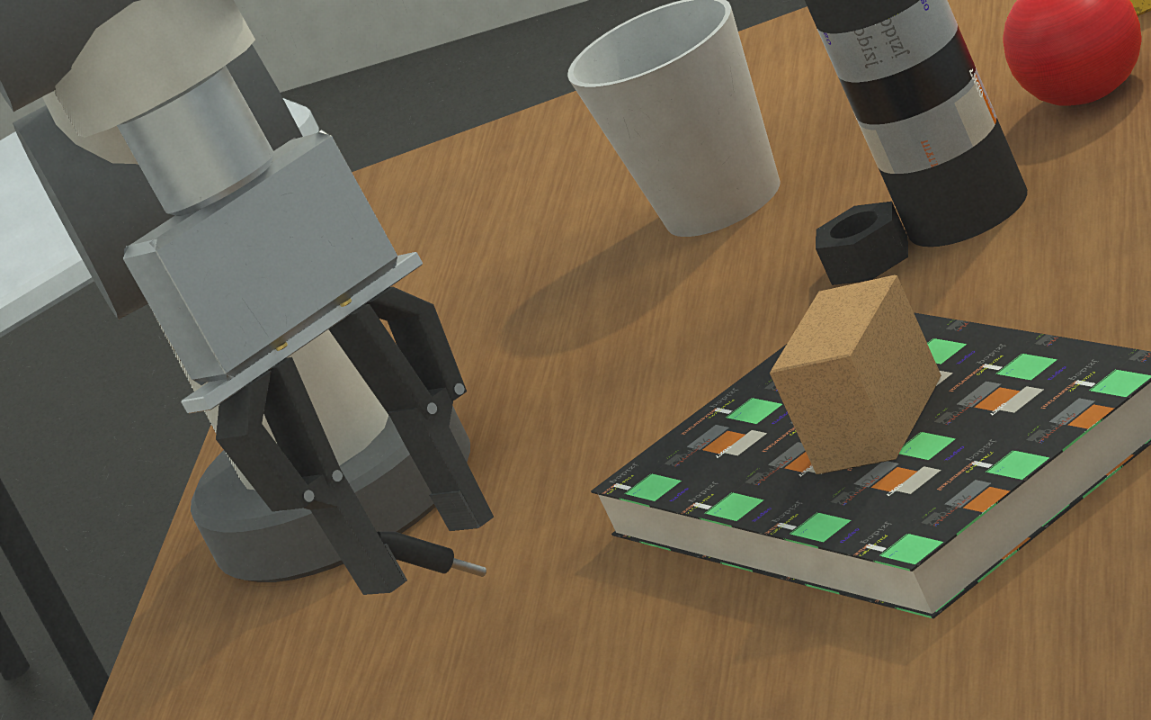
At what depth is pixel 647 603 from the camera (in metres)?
1.808

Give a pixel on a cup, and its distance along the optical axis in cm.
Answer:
(682,113), 210.2 cm

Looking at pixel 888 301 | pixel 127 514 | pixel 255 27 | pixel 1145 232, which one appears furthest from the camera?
pixel 255 27

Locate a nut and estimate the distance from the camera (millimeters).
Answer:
(861, 243), 1998 millimeters

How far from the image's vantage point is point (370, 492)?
6.437ft

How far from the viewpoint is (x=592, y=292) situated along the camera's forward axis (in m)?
2.135

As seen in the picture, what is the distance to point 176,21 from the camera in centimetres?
162.6

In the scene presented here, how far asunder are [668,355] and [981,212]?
0.162 meters

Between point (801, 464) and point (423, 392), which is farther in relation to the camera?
point (801, 464)

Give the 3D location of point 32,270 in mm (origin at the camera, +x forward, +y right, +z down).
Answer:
(3675, -463, -76)

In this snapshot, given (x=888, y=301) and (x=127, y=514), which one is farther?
(x=127, y=514)

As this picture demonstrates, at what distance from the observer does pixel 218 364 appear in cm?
165.1

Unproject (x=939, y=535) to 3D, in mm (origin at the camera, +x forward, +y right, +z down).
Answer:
(1697, 143, 69)

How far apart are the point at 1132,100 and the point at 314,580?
455mm

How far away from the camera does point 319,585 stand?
1.965 metres

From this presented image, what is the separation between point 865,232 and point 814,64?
0.977 ft

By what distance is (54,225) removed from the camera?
375.7 centimetres

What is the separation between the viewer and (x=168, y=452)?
4477 millimetres

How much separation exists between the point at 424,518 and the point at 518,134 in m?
0.449
